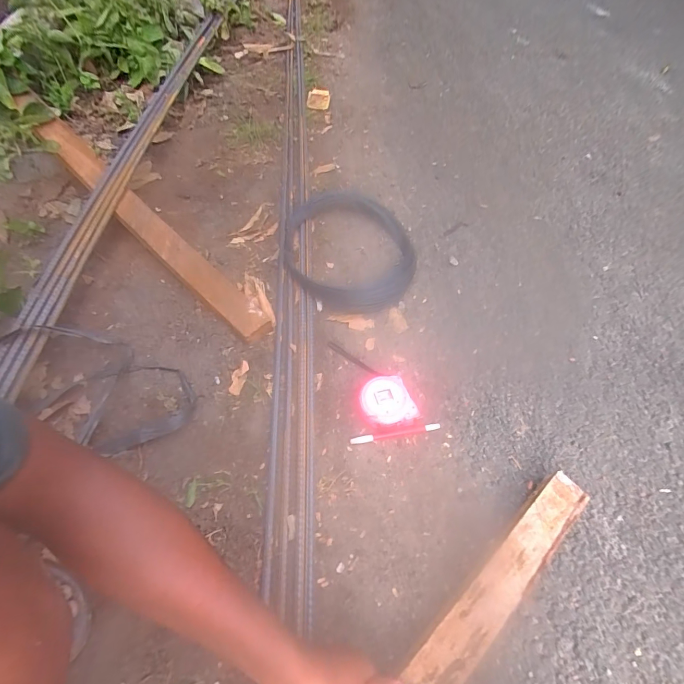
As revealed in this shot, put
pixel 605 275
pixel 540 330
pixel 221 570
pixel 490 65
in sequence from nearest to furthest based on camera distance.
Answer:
pixel 221 570, pixel 540 330, pixel 605 275, pixel 490 65

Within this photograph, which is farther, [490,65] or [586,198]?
[490,65]

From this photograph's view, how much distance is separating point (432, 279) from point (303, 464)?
462mm

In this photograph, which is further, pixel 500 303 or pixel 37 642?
pixel 500 303

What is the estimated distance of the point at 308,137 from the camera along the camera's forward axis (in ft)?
3.43

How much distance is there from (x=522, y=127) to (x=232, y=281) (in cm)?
94.3

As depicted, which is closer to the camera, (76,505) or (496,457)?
(76,505)

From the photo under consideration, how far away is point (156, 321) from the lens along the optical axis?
0.70 meters

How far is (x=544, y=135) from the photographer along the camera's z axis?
1072mm

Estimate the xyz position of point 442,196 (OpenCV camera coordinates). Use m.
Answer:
(0.247, -0.358, 0.937)

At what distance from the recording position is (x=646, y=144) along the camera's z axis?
106.0 cm

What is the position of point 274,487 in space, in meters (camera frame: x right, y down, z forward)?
(-0.100, 0.214, 0.562)

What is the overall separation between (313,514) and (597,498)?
0.42m

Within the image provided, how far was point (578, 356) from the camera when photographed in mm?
696

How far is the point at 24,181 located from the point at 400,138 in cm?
90.7

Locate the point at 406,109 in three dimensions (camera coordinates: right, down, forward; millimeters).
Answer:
(192, -689, 1127)

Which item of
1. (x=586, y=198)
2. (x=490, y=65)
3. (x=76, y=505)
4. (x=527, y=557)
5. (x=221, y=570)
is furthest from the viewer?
(x=490, y=65)

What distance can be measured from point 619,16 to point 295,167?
1431mm

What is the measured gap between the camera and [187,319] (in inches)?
27.72

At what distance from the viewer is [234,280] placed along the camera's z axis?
74.4 cm

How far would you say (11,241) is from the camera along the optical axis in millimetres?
764

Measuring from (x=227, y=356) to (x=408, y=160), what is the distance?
2.334 feet

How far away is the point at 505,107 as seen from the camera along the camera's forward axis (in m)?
1.14
